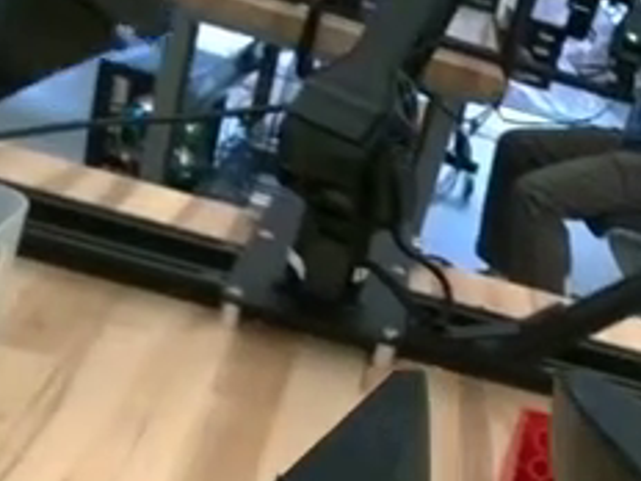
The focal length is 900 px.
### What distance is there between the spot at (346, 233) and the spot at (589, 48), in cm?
189.6

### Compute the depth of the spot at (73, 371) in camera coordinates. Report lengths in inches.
20.6

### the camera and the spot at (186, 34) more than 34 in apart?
yep

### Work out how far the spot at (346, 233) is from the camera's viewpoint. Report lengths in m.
0.605

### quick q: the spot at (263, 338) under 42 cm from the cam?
nope

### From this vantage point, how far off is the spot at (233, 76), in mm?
2723

